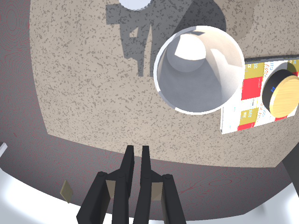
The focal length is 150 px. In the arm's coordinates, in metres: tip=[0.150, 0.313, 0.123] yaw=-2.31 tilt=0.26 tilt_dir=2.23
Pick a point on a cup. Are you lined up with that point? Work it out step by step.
Cup: at (199, 70)
Spot straight below the gripper: (146, 95)
Error right in the picture ≈ 0.077 m
Error up in the picture ≈ 0.053 m
Picture right, in the arm's axes = (cos(yaw), sin(yaw)) = (cos(-2.31), sin(-2.31)) = (-0.674, -0.739)
Picture up, in the arm's axes = (-sin(yaw), cos(yaw)) = (0.739, -0.674)
Move = error right · picture right + error up · picture up = 0.077 · (-0.674, -0.739) + 0.053 · (0.739, -0.674) = (-0.013, -0.093) m
Goal = tip + move = (0.150, 0.313) + (-0.013, -0.093) = (0.137, 0.220) m
Distance to move = √((-0.013)² + (-0.093)²) = 0.094 m
Lined up (within 0.02 m)? 0.094 ≥ 0.02, so no
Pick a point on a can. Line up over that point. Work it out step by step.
Can: at (281, 93)
Spot straight below the gripper: (146, 95)
Error right in the picture ≈ 0.216 m
Error up in the picture ≈ 0.049 m
Picture right, in the arm's axes = (cos(yaw), sin(yaw)) = (cos(-2.31), sin(-2.31)) = (-0.674, -0.739)
Picture up, in the arm's axes = (-sin(yaw), cos(yaw)) = (0.739, -0.674)
Move = error right · picture right + error up · picture up = 0.216 · (-0.674, -0.739) + 0.049 · (0.739, -0.674) = (-0.109, -0.193) m
Goal = tip + move = (0.150, 0.313) + (-0.109, -0.193) = (0.041, 0.120) m
Distance to move = √((-0.109)² + (-0.193)²) = 0.222 m
Already lined up (within 0.02 m)? 0.222 ≥ 0.02, so no
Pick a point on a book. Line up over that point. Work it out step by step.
Book: at (251, 95)
Spot straight below the gripper: (146, 95)
Error right in the picture ≈ 0.182 m
Error up in the picture ≈ 0.022 m
Picture right, in the arm's axes = (cos(yaw), sin(yaw)) = (cos(-2.31), sin(-2.31)) = (-0.674, -0.739)
Picture up, in the arm's axes = (-sin(yaw), cos(yaw)) = (0.739, -0.674)
Move = error right · picture right + error up · picture up = 0.182 · (-0.674, -0.739) + 0.022 · (0.739, -0.674) = (-0.106, -0.149) m
Goal = tip + move = (0.150, 0.313) + (-0.106, -0.149) = (0.044, 0.164) m
Distance to move = √((-0.106)² + (-0.149)²) = 0.183 m
Already lined up (within 0.02 m)? 0.183 ≥ 0.02, so no
